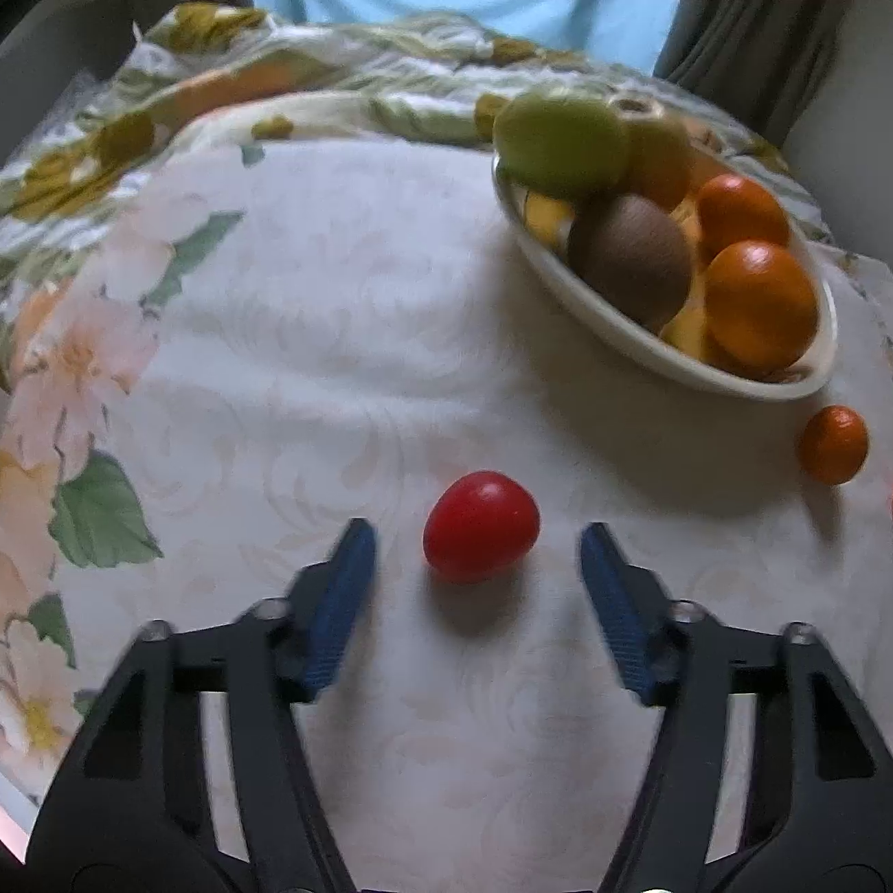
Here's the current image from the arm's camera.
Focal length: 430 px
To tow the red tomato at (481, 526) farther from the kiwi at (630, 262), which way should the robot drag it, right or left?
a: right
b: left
b

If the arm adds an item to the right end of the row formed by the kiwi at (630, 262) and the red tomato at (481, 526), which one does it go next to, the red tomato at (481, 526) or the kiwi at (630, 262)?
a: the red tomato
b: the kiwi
b

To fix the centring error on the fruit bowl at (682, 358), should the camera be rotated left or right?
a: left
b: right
b

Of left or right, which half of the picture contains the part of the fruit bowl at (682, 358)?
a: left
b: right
b

